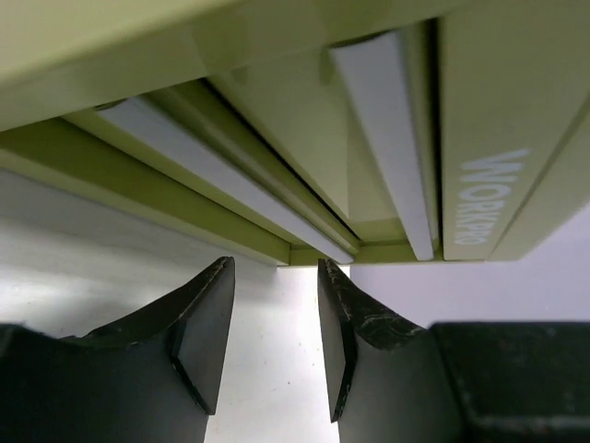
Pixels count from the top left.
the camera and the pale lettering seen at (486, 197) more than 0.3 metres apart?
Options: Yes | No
No
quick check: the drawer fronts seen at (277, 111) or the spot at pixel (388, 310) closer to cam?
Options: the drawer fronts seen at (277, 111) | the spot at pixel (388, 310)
the spot at pixel (388, 310)
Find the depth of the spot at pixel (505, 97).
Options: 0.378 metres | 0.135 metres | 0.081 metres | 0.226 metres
0.081 metres
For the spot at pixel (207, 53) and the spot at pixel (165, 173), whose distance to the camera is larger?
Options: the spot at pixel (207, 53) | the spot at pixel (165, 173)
the spot at pixel (165, 173)
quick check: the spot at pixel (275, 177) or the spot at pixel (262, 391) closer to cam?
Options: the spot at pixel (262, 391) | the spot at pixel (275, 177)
the spot at pixel (275, 177)
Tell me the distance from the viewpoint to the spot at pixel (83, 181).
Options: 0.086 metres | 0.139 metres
0.139 metres
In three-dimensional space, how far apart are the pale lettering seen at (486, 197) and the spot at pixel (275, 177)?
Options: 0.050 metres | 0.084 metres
0.084 metres
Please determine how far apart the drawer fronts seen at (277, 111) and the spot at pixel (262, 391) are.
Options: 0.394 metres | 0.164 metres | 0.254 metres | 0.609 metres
0.254 metres
